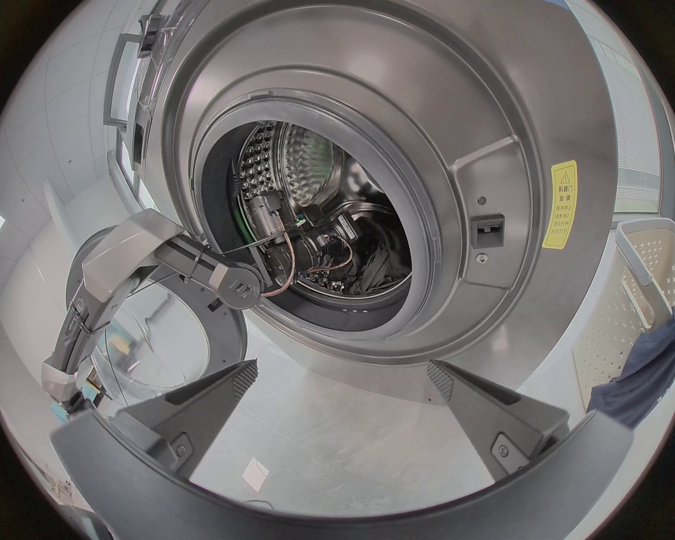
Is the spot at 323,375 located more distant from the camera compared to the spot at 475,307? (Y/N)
Y
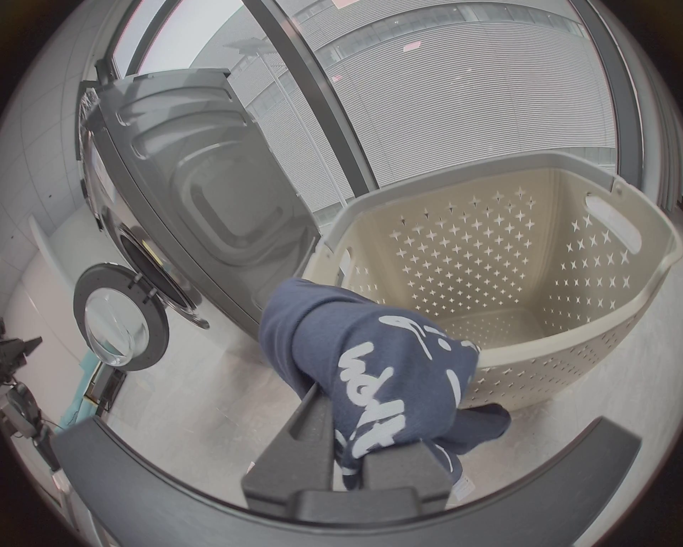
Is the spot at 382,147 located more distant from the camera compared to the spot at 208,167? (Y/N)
Y
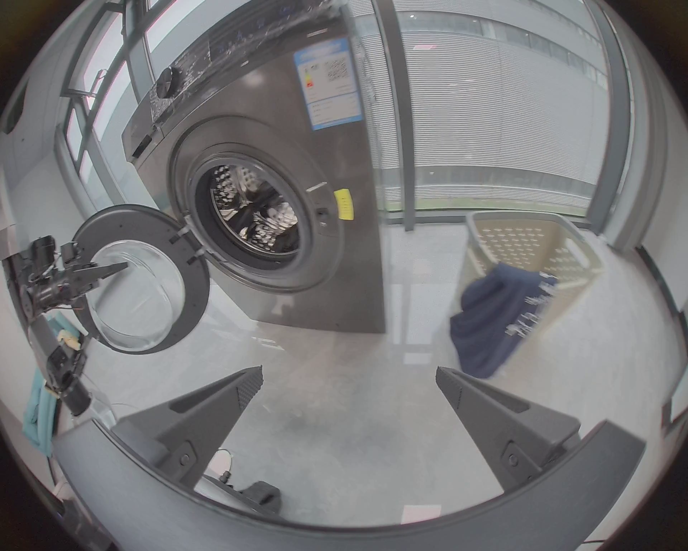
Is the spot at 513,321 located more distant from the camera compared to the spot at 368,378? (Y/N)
N
